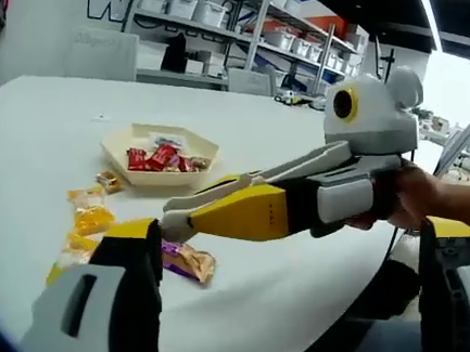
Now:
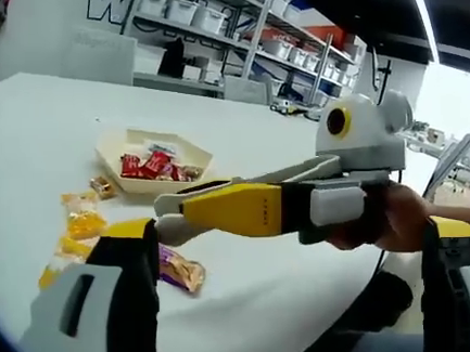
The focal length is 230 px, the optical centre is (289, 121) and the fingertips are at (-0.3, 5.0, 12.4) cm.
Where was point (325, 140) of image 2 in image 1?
[332, 124]
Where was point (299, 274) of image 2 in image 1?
[301, 266]
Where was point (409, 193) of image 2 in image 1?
[421, 174]
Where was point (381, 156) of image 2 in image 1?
[391, 139]
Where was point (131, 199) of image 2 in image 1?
[139, 192]
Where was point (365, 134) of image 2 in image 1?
[373, 117]
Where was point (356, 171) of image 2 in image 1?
[366, 156]
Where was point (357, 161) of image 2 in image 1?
[367, 145]
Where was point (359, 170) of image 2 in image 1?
[369, 155]
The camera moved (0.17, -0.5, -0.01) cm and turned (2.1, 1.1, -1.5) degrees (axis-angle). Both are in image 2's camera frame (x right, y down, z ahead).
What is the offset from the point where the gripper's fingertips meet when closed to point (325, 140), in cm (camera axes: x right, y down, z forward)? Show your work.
In image 1: (332, 124)
Lens distortion: small
Corrected for the turn = (332, 124) rotated by (-2.1, -1.1, 1.5) degrees = (327, 133)
Shift in y = 133 - 140 = -7 px, too small to triangulate
Depth by eye ≈ 20.2 cm
Right of the camera = (x - centre x) × depth / focal length = (325 - 289) × 20.2 / 230 = 3.2 cm
Down from the camera = (y - centre y) × depth / focal length = (140 - 121) × 20.2 / 230 = 1.7 cm
Offset = (right, down, depth) - fingertips = (3.2, 1.7, 20.2) - (-0.3, 5.0, 12.4) = (3.5, -3.3, 7.8) cm
Would the fingertips close on that exact spot? no
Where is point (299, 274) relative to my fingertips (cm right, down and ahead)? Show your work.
In image 1: (301, 266)
Lens distortion: too large to triangulate
Depth by eye ≈ 22.1 cm
Right of the camera ≈ 1.1 cm
Down from the camera ≈ 17.6 cm
Offset = (right, down, depth) - fingertips = (1.1, 17.6, 22.1) - (-0.3, 5.0, 12.4) = (1.4, 12.6, 9.7) cm
Would the fingertips close on that exact spot? no
